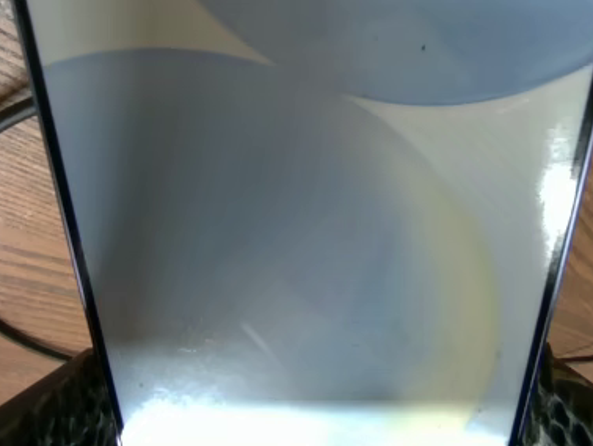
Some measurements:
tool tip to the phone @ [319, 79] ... 6cm.
